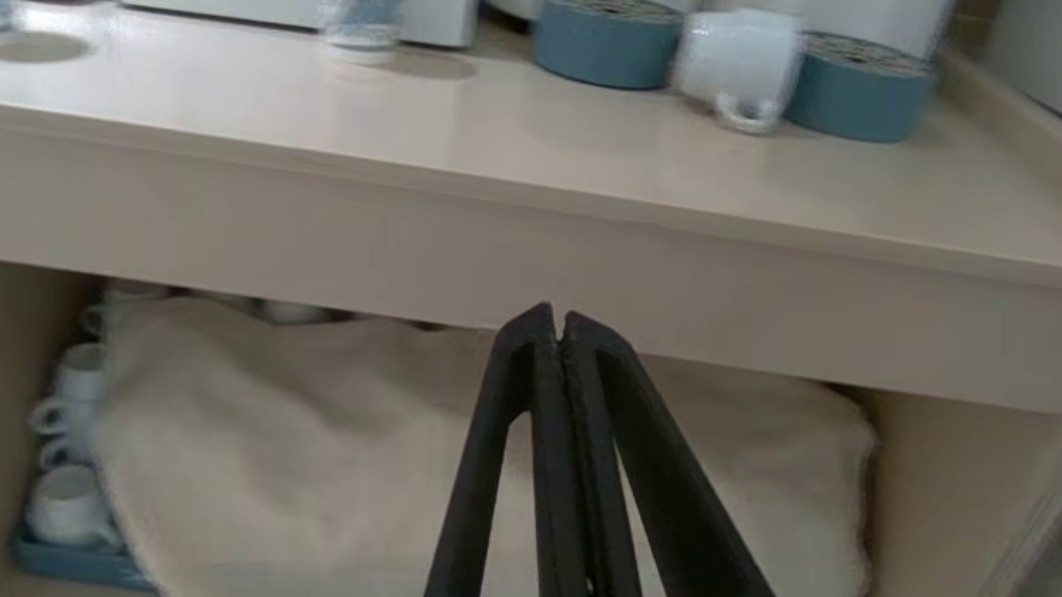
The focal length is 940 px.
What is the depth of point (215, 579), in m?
0.814
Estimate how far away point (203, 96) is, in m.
0.580
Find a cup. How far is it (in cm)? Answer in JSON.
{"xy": [741, 61], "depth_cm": 65.9}
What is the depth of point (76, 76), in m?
0.580
